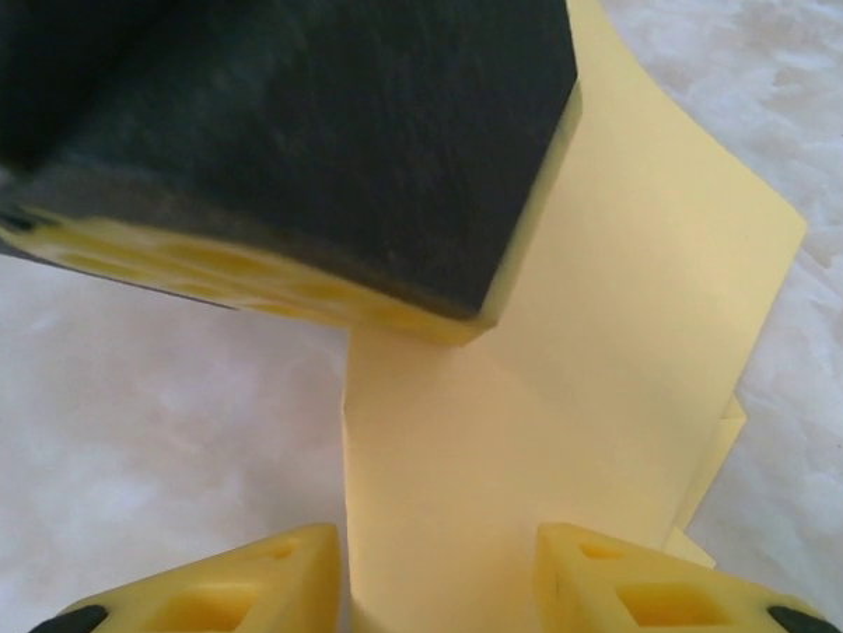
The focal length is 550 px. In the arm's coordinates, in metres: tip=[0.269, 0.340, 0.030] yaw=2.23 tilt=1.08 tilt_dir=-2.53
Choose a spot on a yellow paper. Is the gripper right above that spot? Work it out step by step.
Yellow paper: at (579, 413)
Where the gripper would land: (434, 569)
Error right in the image ≈ 0.035 m
Error up in the image ≈ 0.037 m
Image right, in the arm's axes = (cos(yaw), sin(yaw)) = (cos(2.23), sin(2.23)) = (-0.612, 0.790)
Image up, in the arm's axes = (-sin(yaw), cos(yaw)) = (-0.790, -0.612)
Move = error right × image right + error up × image up = 0.035 × (-0.612, 0.790) + 0.037 × (-0.790, -0.612) = (-0.051, 0.005) m
Goal = tip + move = (0.269, 0.340) + (-0.051, 0.005) = (0.218, 0.345) m
Distance to move = √((-0.051)² + 0.005²) = 0.051 m
Lined up (within 0.02 m)? 0.051 ≥ 0.02, so no
